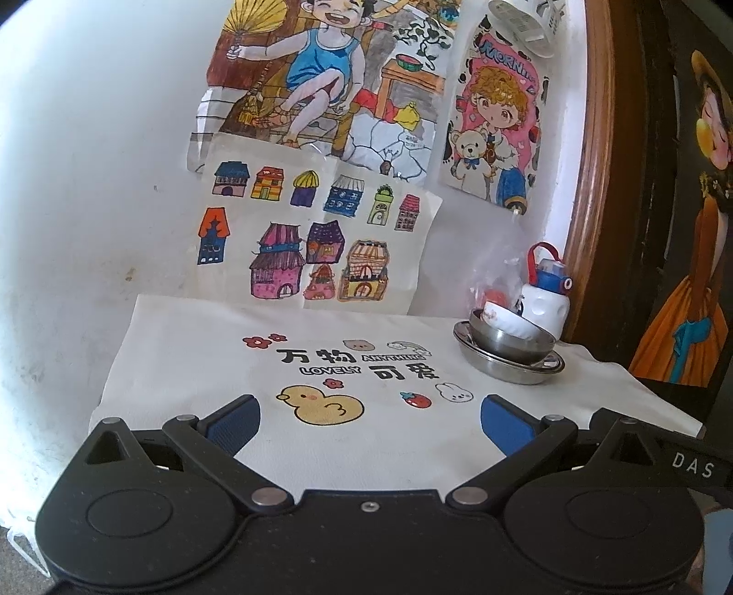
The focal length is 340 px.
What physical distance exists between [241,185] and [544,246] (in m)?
0.588

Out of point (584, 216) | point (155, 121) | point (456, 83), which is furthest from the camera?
point (584, 216)

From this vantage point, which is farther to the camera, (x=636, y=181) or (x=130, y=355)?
(x=636, y=181)

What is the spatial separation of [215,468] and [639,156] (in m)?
0.989

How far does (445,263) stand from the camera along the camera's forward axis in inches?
24.18

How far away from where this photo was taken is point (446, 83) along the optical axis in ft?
1.606

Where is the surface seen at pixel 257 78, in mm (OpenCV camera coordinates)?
(-154, -325, 369)

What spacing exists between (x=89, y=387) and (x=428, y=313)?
60.9 cm

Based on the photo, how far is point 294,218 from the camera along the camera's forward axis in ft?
1.535

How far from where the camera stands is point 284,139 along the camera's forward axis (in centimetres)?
42.3

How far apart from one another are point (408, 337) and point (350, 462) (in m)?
0.293

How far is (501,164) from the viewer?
1.964 feet

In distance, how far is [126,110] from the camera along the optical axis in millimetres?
306

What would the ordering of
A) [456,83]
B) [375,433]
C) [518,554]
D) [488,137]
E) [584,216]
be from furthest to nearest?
[584,216] > [488,137] > [456,83] > [375,433] > [518,554]

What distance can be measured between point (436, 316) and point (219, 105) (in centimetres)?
50.3

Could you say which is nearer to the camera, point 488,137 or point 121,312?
point 121,312

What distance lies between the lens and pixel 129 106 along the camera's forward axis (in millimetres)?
306

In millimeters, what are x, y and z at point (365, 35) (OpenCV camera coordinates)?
(-7, -436, 402)

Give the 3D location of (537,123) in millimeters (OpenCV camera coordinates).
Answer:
(368, -421, 602)

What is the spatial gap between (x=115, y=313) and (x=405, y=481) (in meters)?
0.441

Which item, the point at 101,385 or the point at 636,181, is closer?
the point at 101,385

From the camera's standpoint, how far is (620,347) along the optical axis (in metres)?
0.755

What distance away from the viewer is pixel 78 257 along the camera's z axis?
0.342m
